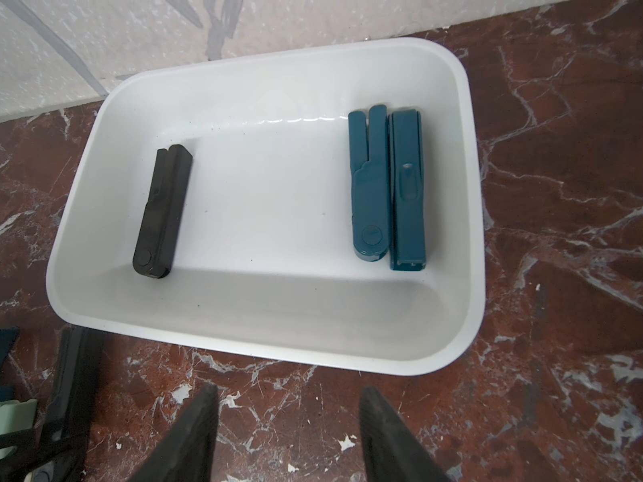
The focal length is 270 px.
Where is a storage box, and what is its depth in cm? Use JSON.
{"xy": [471, 187], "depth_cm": 18.2}
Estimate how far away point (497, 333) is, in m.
0.22
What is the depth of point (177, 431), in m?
0.07
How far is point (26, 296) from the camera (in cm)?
34.2
